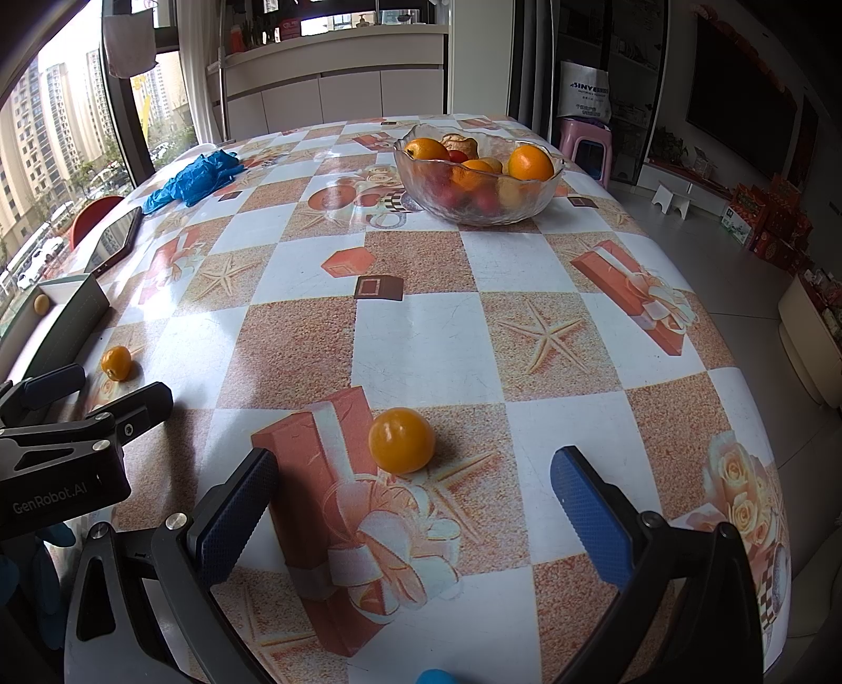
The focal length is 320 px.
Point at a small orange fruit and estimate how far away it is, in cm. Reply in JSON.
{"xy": [401, 438], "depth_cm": 10.0}
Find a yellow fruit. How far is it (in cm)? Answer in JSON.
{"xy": [422, 148], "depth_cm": 18.8}
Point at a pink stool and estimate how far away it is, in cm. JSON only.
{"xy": [585, 143], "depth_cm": 117.4}
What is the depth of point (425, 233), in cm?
20.6
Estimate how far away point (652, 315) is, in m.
0.154
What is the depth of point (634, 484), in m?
0.101
